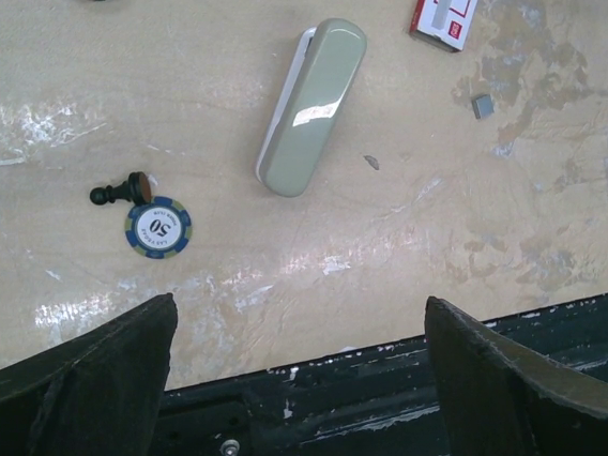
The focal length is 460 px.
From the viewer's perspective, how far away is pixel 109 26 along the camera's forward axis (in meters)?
0.266

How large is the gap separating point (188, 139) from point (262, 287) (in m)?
0.110

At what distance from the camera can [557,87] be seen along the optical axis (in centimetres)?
35.5

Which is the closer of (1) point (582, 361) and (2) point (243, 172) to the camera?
(2) point (243, 172)

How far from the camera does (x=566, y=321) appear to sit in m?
0.401

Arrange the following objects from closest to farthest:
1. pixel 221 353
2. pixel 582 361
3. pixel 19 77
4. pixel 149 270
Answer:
pixel 19 77, pixel 149 270, pixel 221 353, pixel 582 361

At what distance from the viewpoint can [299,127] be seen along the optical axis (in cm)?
26.1

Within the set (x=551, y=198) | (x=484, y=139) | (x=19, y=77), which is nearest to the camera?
(x=19, y=77)

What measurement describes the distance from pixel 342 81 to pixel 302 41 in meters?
0.056

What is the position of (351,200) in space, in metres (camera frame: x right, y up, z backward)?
(0.034, 0.019, -0.326)

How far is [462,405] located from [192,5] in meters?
0.263

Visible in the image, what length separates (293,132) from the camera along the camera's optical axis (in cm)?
26.2

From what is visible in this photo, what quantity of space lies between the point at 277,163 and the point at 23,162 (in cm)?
14.5

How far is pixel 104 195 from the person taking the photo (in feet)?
0.900

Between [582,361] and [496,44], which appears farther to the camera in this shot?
[582,361]

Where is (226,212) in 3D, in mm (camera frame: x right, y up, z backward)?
(-50, 10, -304)

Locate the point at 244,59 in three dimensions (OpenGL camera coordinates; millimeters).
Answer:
(-37, 105, -289)

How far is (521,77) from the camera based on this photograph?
34.5 centimetres

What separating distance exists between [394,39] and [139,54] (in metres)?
0.165

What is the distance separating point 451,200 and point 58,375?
0.310 m

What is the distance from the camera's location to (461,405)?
0.361 ft

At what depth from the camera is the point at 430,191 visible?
342 millimetres
